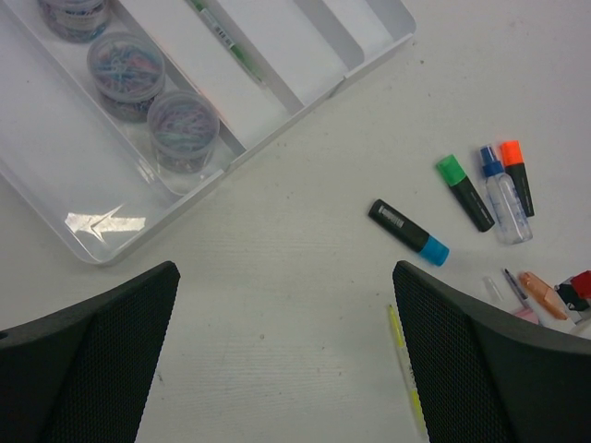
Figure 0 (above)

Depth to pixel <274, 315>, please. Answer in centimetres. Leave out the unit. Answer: 35.9
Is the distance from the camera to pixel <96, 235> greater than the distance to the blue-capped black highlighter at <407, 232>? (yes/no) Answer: No.
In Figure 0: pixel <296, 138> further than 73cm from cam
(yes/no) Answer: No.
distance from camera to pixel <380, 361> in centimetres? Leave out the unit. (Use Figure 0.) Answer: 38.6
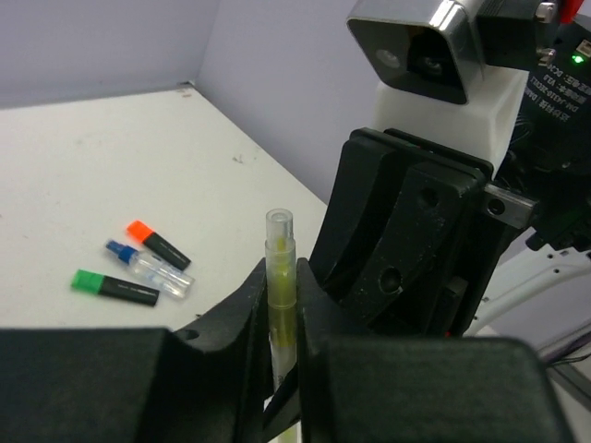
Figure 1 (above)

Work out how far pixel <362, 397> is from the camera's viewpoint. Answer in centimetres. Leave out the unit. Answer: 3.1
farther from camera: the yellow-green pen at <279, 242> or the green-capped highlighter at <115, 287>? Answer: green-capped highlighter
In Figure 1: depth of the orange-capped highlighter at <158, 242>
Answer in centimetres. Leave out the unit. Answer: 53.7
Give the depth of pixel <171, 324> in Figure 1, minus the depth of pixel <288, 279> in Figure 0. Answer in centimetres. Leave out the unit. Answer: 10.9
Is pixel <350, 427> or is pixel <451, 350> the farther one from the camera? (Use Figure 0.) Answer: pixel <350, 427>
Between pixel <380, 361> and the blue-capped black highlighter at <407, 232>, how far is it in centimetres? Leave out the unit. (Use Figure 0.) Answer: 14.4
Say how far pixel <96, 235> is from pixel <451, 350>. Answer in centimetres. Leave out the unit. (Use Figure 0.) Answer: 31.6
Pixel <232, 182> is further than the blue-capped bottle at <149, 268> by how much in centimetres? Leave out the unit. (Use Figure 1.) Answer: 24.1
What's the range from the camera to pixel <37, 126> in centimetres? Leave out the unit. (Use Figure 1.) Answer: 59.7
